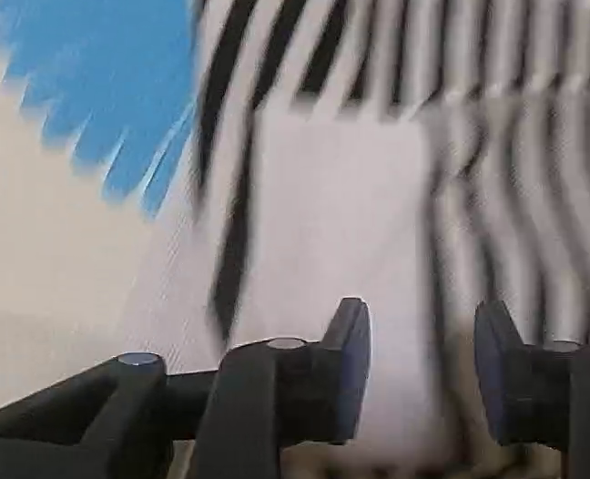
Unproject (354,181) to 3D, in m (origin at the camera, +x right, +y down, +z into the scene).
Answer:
(0.019, -0.018, 0.215)

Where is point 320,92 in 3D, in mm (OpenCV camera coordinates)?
(8, -49, 223)

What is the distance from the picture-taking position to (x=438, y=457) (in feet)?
0.60

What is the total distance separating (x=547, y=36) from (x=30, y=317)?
0.697 feet

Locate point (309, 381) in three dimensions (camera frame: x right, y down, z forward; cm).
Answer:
(0.2, 2.1, 10.1)

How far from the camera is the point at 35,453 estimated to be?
0.239 feet

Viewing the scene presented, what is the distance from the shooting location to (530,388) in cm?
9.5

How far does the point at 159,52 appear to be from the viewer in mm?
232

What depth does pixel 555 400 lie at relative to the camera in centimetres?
9.1

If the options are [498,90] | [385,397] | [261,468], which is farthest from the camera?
[498,90]

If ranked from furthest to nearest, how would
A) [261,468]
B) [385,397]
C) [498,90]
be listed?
[498,90] > [385,397] > [261,468]

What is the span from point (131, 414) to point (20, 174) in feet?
0.49

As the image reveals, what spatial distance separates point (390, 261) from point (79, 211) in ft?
0.33

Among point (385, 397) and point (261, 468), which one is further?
point (385, 397)

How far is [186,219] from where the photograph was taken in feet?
0.70

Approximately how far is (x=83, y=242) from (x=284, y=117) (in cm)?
7.7

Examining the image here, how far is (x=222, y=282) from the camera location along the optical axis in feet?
0.67

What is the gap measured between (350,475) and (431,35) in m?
0.15

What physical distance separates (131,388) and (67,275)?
0.397ft

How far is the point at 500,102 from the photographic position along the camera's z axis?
0.23 meters

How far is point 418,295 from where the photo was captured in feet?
0.67

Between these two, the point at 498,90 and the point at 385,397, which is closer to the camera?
the point at 385,397

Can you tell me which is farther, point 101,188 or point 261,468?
point 101,188
